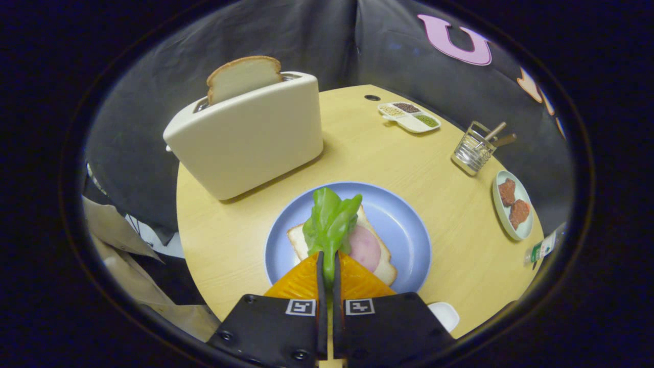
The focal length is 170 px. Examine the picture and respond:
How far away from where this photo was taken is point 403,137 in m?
0.343

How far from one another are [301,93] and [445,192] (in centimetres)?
29.6

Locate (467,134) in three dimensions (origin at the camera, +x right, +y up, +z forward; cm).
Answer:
(27.7, 13.2, 23.7)

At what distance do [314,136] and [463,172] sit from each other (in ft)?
1.046

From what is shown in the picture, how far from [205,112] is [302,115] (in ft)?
0.405

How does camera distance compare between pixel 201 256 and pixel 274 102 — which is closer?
pixel 274 102

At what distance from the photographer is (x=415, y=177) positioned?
0.918 ft

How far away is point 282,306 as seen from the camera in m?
0.061

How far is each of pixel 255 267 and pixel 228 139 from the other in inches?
7.61

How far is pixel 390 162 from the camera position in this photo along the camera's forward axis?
0.989ft

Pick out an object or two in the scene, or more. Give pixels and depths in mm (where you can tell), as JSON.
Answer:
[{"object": "blue plate", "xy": [403, 220], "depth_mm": 207}, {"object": "toaster", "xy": [250, 138], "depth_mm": 180}, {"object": "covering slice", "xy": [242, 76], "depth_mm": 122}, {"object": "leafy greens", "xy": [329, 222], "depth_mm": 143}, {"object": "bread", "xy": [301, 243]}]

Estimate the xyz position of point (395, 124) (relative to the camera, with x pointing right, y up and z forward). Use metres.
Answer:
(0.163, 0.191, 0.371)

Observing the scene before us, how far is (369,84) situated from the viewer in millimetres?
622

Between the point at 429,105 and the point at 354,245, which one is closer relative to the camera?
the point at 354,245

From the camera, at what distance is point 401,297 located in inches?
2.54

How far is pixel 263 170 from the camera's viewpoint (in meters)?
0.238

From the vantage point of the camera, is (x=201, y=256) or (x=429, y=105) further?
(x=429, y=105)

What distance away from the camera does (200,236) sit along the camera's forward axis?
21.3 centimetres
